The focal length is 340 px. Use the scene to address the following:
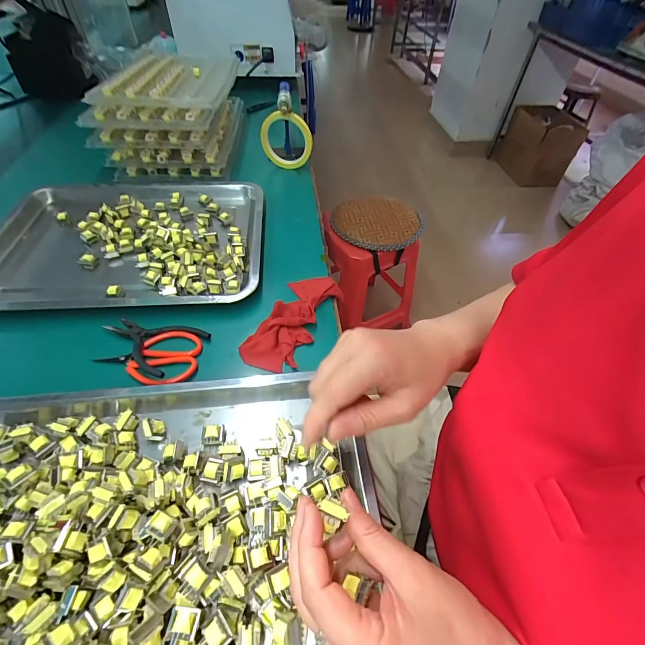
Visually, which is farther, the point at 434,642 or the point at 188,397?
the point at 188,397

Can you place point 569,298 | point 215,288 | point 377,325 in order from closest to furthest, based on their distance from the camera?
point 569,298 → point 215,288 → point 377,325

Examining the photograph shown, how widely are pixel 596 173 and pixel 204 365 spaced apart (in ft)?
6.350

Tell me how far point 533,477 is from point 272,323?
0.294m

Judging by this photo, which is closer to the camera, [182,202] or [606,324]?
[606,324]

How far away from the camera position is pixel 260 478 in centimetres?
30.2

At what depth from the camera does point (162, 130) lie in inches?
22.59

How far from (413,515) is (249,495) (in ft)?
0.652

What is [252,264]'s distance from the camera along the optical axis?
0.469 metres

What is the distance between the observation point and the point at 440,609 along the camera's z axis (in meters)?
0.182

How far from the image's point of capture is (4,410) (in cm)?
33.2

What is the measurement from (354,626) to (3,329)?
492 mm

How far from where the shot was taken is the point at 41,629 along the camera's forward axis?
0.751 feet

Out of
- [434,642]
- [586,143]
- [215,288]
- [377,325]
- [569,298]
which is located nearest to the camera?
[434,642]

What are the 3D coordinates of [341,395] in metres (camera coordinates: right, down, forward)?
(0.012, 0.047, 0.224)

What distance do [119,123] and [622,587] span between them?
76.5 centimetres

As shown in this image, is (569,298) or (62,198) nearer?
(569,298)

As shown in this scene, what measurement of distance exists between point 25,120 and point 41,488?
0.990 meters

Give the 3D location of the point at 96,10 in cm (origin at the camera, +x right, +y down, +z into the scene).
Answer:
(-80.8, -111.4, 122.5)

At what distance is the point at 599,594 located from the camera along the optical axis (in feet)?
0.512

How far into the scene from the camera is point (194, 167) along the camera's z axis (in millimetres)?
626

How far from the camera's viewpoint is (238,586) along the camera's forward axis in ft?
0.804

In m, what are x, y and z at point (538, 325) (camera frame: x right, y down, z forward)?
(0.131, 0.002, 0.207)
